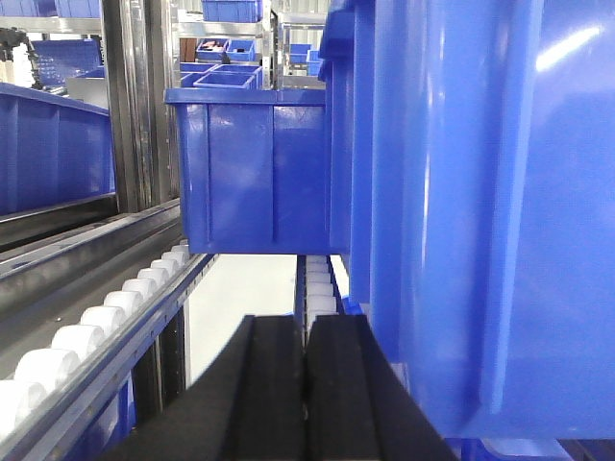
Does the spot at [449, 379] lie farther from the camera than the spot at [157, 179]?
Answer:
no
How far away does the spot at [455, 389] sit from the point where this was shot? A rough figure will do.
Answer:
18 cm
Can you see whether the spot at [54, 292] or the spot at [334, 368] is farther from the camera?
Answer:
the spot at [54, 292]
